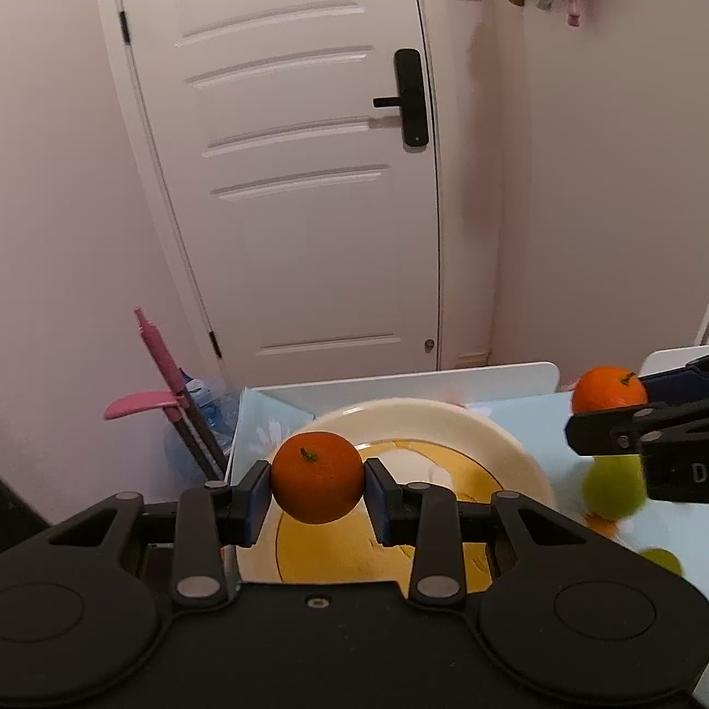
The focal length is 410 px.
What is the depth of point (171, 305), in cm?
118.3
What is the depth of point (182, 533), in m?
0.08
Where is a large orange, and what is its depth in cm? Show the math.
Pixel: (316, 466)
Edge pixels: (317, 431), (317, 523)
Size in pixels = 523 - 431 = 92 px
Actual size ~ 3.3 cm
Depth = focal length * actual size / size in pixels = 410 * 3.3 / 92 = 14.7 cm
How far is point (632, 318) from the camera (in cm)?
51.5
